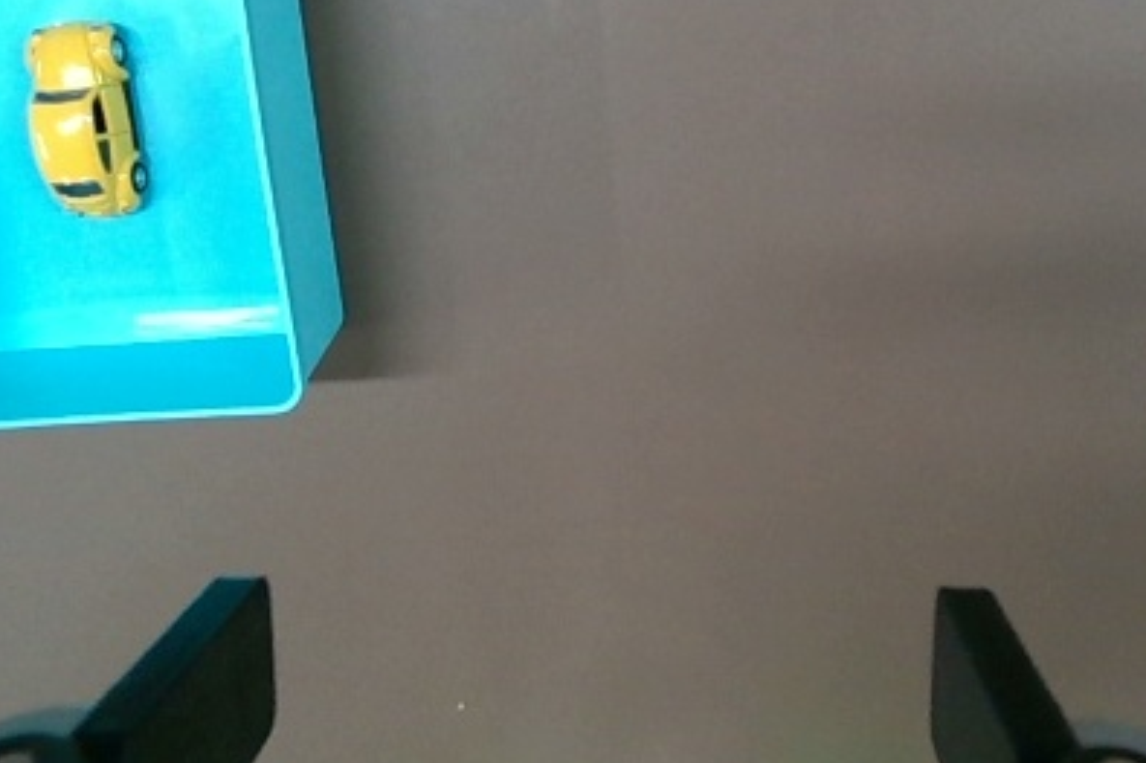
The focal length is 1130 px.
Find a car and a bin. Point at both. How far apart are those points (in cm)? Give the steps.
Car: at (85, 117), depth ≈ 58.1 cm
Bin: at (288, 100), depth ≈ 57.2 cm
Difference in the image plane ≈ 11.0 cm
Depth difference = 58.1 - 57.2 = 0.9 cm
Distance = sqrt(difference in the image plane^2 + depth difference^2) = sqrt(11.0^2 + 0.9^2) = 11.0 cm
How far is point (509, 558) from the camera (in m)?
0.666
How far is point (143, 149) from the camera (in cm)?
62.2
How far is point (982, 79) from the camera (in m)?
0.608
